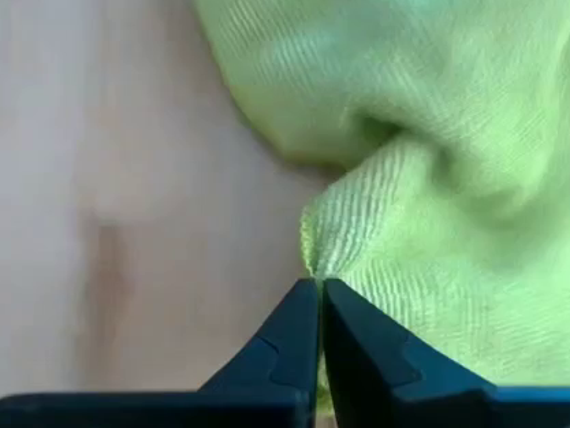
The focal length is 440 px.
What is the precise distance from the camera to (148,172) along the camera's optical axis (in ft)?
0.512

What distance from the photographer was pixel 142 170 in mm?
156

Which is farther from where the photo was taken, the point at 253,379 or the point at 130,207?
the point at 130,207

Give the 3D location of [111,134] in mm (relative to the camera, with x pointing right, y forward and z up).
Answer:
(-63, 159, 29)

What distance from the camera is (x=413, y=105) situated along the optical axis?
5.30 inches

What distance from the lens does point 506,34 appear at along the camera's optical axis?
0.478 ft

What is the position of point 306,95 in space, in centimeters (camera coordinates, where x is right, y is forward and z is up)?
(0.7, 14.7, 3.9)

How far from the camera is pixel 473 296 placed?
0.138m

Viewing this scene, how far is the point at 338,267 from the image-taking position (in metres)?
0.124

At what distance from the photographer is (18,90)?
6.42 inches

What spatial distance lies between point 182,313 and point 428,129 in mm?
97

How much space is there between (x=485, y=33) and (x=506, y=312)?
0.291ft

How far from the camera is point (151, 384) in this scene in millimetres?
141

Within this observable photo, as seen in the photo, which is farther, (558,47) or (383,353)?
(558,47)

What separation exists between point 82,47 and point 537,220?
0.175 metres

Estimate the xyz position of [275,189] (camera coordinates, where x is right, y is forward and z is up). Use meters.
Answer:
(-0.003, 0.154, 0.008)

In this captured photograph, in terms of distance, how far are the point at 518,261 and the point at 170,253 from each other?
115 millimetres

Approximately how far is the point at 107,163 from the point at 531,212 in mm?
148

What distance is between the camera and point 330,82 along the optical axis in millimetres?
144

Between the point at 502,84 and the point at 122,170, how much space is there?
0.131 meters
